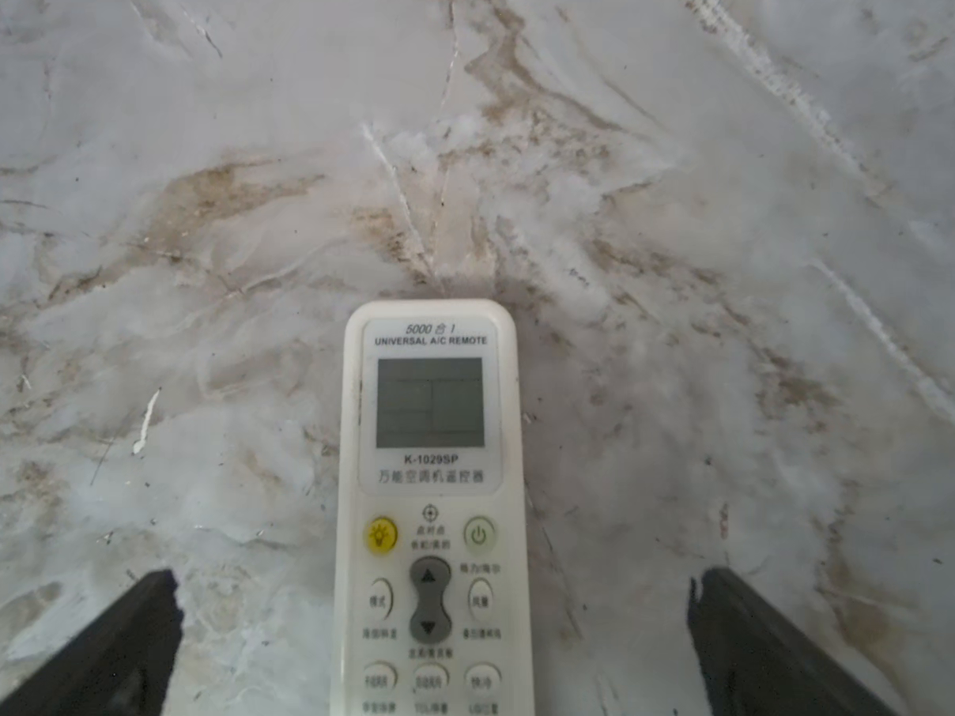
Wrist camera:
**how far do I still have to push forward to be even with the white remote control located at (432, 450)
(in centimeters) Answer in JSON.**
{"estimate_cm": 5.2}

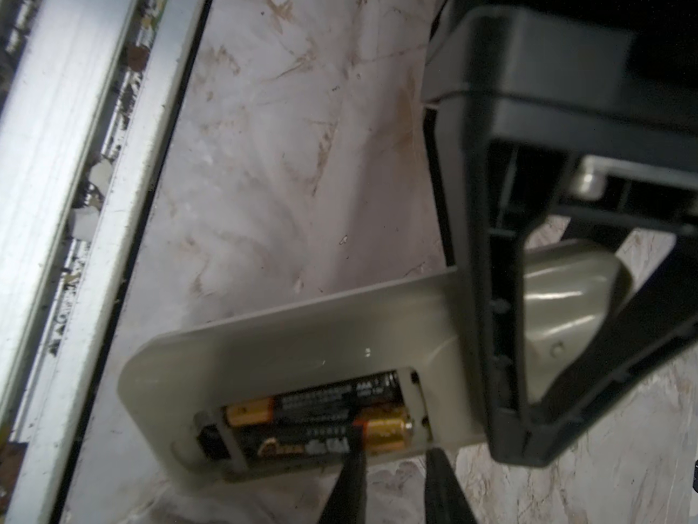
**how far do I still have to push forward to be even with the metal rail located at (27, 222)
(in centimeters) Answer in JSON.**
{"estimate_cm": 5.0}

